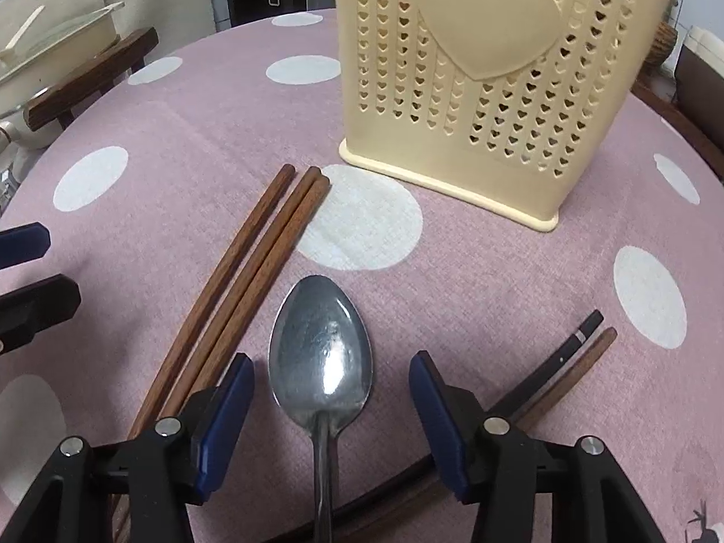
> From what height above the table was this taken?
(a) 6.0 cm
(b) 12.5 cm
b
